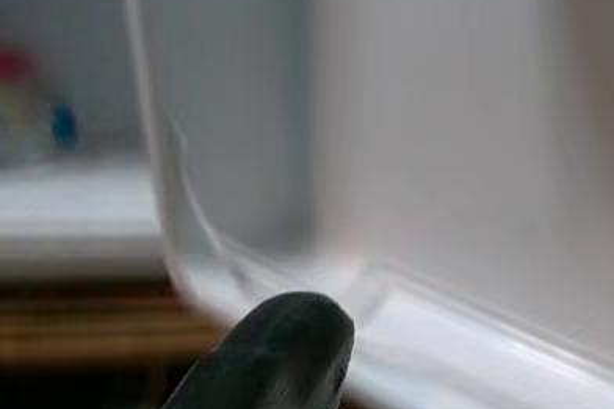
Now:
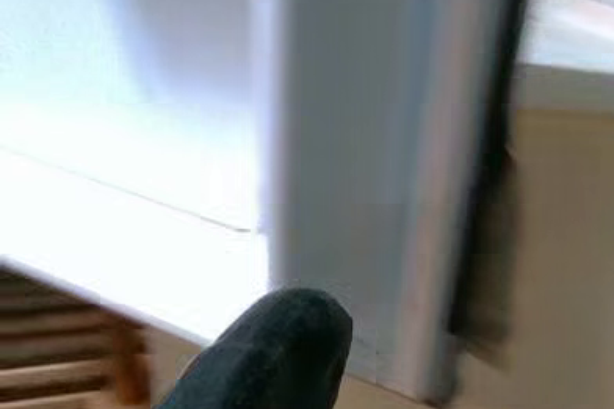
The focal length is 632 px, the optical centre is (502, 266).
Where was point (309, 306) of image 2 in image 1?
on the gripper
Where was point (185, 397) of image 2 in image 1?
on the gripper
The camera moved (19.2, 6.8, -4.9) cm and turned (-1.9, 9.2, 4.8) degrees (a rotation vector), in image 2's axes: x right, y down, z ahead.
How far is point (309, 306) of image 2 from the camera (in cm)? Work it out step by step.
Same point in image 1: it moves with the camera, so can't triangulate
Depth ≈ 8.9 cm
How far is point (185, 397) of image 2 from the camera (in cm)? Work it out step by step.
Same point in image 1: it moves with the camera, so can't triangulate
Depth ≈ 6.7 cm
